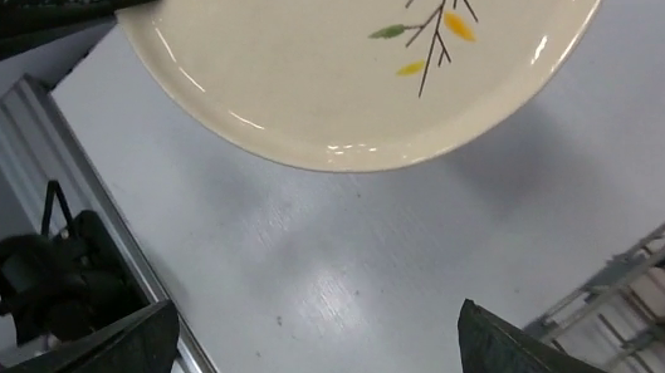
Operator: Does a leftward nudge carry the dish rack near (617,323) away from the centre or toward the centre of the image?
Robot: Toward the centre.
Operator: When the dish rack near (617,323) is dragged toward the photo's centre, which side of it trails, right or left?
Robot: Right.
